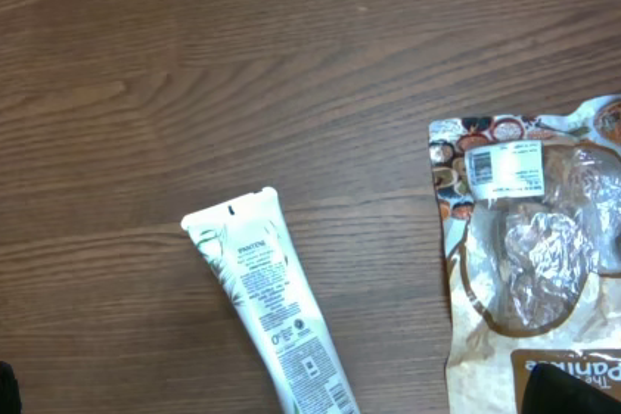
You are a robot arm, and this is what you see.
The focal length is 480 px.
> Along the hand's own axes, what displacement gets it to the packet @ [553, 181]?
The gripper should go 20.1 centimeters right, 4.9 centimeters down and 23.9 centimeters forward.
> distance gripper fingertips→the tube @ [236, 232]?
It's 25.3 centimeters.
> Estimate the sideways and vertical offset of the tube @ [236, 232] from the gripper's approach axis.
In the end effector's frame, pointing the fingers straight at the tube @ [236, 232] calls for a shift of 2.0 centimeters left and 8.7 centimeters down.
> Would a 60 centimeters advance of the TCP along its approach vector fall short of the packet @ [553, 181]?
No
